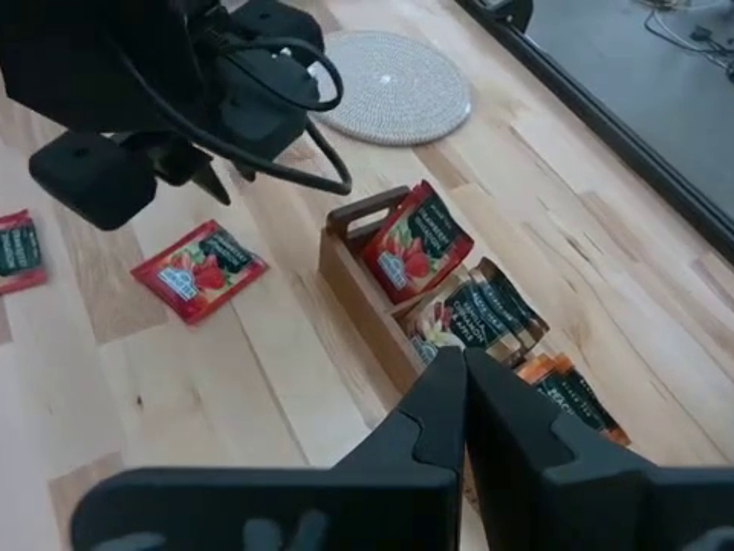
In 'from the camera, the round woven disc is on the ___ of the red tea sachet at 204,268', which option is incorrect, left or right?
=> left
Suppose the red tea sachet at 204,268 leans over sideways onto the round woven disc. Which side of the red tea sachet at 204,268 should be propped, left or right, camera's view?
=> right
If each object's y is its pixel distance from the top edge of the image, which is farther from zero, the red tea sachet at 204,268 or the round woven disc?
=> the red tea sachet
